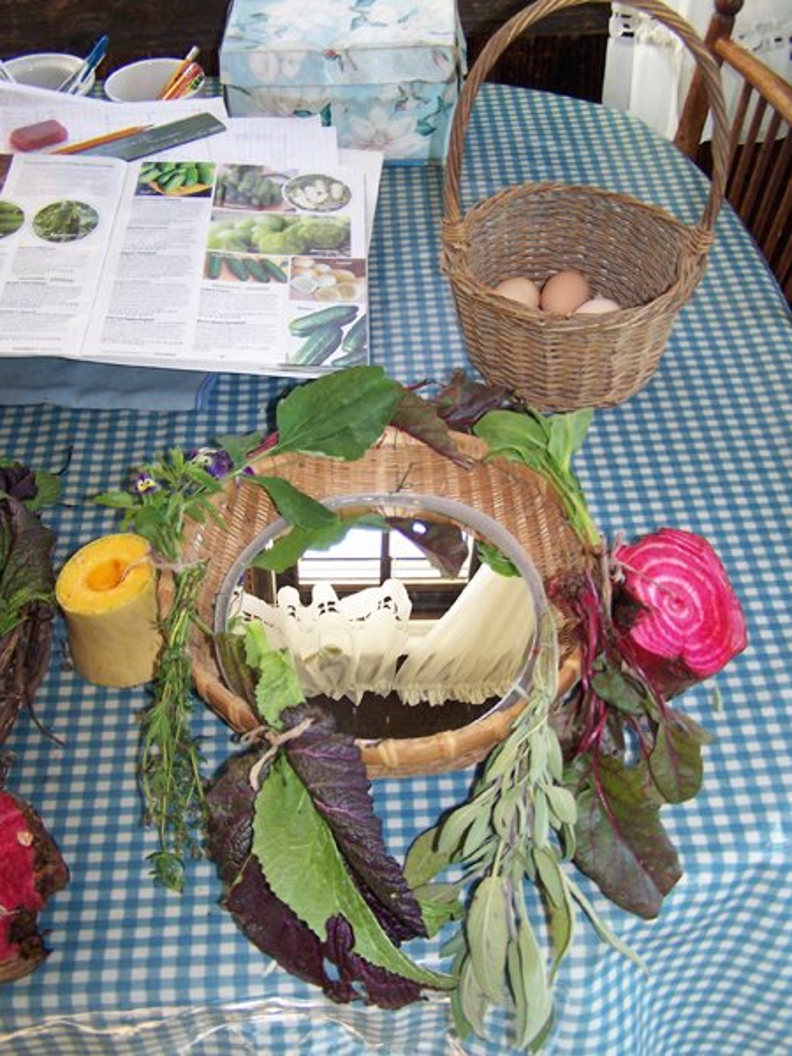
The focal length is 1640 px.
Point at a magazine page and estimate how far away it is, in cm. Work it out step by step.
Location: (238, 270)
Edge pixels: (108, 284), (365, 259)
Apparent size = √((365 − 108)² + (284 − 259)²) = 258 px
True size ≈ 21.0 cm
Distance = focal length × true size ÷ apparent size = 1640 × 21.0 ÷ 258 = 133.5 cm
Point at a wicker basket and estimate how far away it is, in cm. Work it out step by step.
Location: (393, 476)
Edge pixels: (199, 599), (576, 539)
Apparent size = √((576 − 199)² + (599 − 539)²) = 382 px
True size ≈ 26.6 cm
Distance = focal length × true size ÷ apparent size = 1640 × 26.6 ÷ 382 = 114.2 cm
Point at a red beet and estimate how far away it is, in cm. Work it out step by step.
Location: (676, 609)
Edge pixels: (659, 530), (694, 683)
Apparent size = √((694 − 659)² + (683 − 530)²) = 157 px
True size ≈ 9.6 cm
Distance = focal length × true size ÷ apparent size = 1640 × 9.6 ÷ 157 = 100.3 cm
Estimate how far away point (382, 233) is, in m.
1.444
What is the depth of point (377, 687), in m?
1.065
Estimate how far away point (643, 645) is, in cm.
100.4
